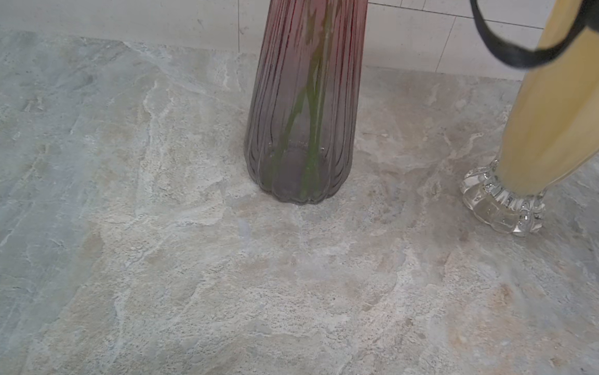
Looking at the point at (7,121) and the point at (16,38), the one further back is the point at (16,38).
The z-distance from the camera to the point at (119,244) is 27.9 centimetres.
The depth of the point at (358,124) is 43.1 centimetres.
